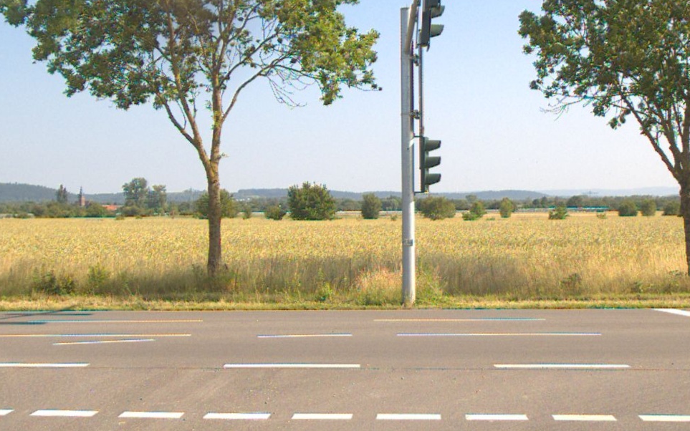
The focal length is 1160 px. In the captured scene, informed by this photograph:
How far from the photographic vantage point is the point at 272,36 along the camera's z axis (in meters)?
32.0

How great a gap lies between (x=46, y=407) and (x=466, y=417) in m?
3.47

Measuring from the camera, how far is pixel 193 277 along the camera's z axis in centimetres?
3337

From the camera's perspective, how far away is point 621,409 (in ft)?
31.0

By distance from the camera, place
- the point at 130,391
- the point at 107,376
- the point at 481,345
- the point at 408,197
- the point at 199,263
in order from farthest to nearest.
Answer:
1. the point at 199,263
2. the point at 408,197
3. the point at 481,345
4. the point at 107,376
5. the point at 130,391

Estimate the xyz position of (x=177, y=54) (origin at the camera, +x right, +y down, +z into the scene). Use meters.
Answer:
(-5.27, -4.84, 36.77)

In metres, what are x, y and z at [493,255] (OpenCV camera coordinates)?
(5.07, 1.32, 39.36)

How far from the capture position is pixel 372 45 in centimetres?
3534

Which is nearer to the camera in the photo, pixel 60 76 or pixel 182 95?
pixel 182 95

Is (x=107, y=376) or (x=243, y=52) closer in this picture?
(x=107, y=376)

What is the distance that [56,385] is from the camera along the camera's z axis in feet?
36.3

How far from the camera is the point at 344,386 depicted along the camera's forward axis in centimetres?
1096

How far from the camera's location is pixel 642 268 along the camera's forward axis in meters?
37.4

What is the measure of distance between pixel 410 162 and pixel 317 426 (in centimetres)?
1657

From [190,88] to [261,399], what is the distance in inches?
927

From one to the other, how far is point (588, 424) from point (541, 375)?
123 inches

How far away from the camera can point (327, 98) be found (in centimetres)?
3543

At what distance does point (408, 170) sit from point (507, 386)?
46.7 ft

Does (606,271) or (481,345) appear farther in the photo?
(606,271)

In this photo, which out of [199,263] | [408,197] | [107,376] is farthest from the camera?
[199,263]

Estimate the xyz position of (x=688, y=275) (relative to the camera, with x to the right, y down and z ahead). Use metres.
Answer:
(9.95, 1.68, 33.14)

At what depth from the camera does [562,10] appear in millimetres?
36184

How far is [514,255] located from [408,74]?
641 inches
